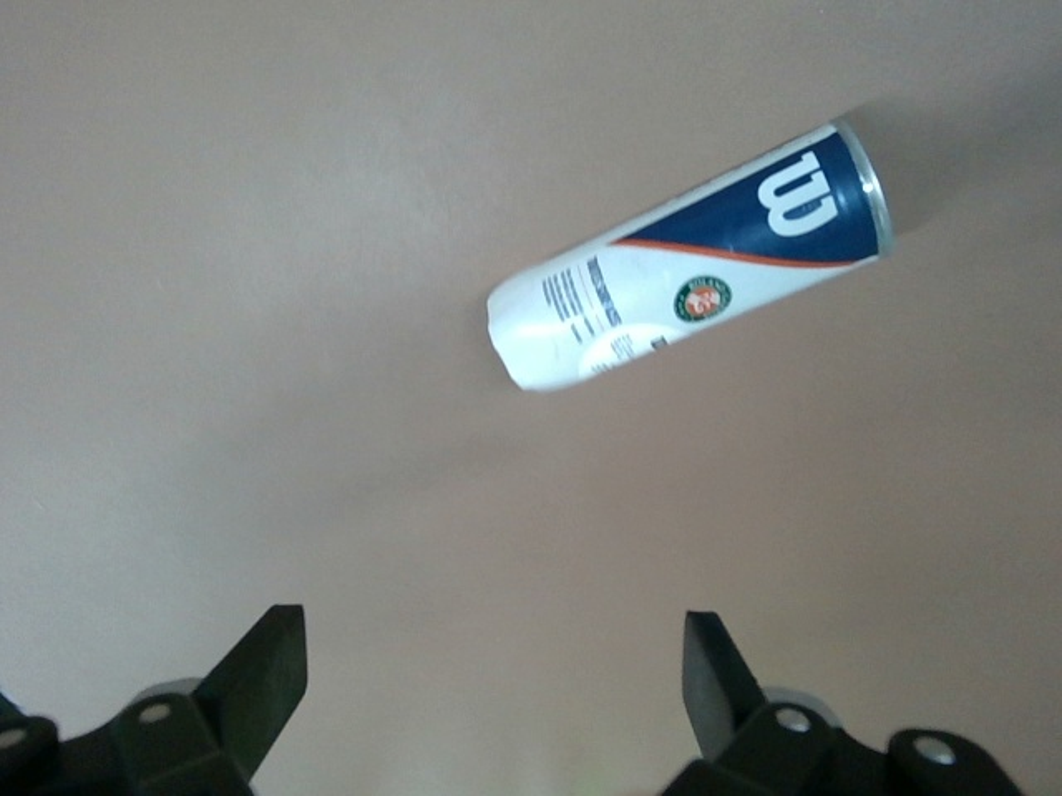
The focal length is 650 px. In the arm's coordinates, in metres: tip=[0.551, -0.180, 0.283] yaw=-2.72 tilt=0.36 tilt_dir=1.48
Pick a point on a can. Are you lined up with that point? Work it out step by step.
Can: pixel (798, 216)
Spot straight below the gripper: (587, 362)
Offset right in the picture ≈ 0.103 m
Offset up in the picture ≈ 0.082 m
Picture right, in the arm's axes = (cos(yaw), sin(yaw)) = (cos(-2.72), sin(-2.72)) = (-0.912, -0.409)
Picture up, in the arm's axes = (-sin(yaw), cos(yaw)) = (0.409, -0.912)
Move = offset right * picture right + offset up * picture up = 0.103 * (-0.912, -0.409) + 0.082 * (0.409, -0.912) = (-0.060, -0.117) m
New position = tip + move = (0.551, -0.180) + (-0.060, -0.117) = (0.491, -0.297) m
Length of the move = sqrt((-0.060)^2 + (-0.117)^2) = 0.131 m
Lined up (within 0.02 m)? 0.131 >= 0.02, so no
